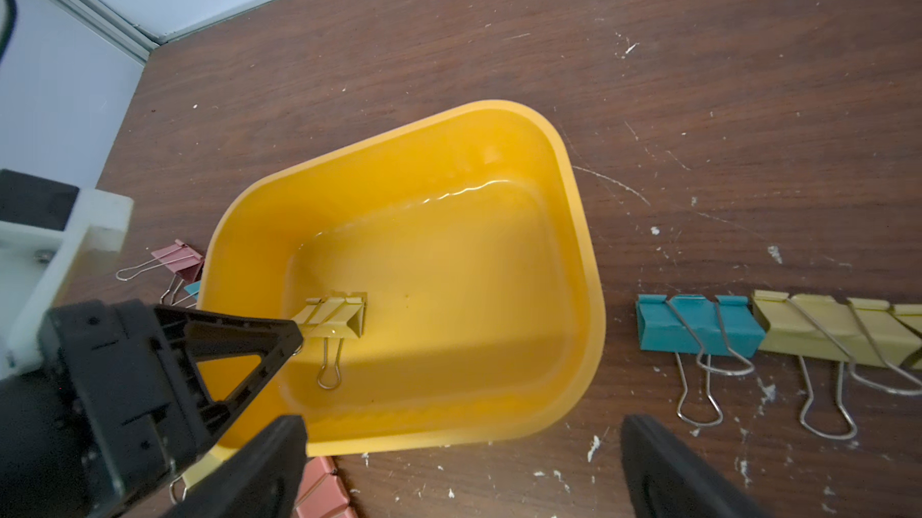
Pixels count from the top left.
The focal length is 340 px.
[request] how far is the blue clip seen at (665, 318) off the gripper centerline, left or right (inches)?
[reply] 4.6 to the right
[request] What is the remaining forward travel for the fingers to reach the blue clip seen at (665, 318) (inches)? Just the number.
[reply] 3.4
